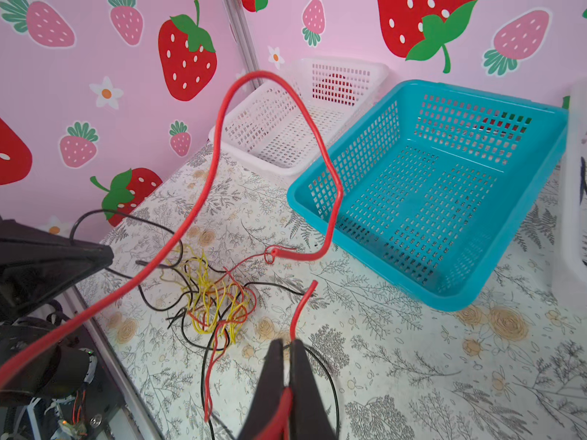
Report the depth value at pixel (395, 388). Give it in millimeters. About 308 mm from the camera.
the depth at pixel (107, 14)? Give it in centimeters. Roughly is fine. It's 49 cm away.
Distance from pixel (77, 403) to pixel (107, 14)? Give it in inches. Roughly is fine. Just about 26 in.
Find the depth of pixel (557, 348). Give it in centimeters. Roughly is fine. That's 30 cm.
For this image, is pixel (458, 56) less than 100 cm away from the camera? yes
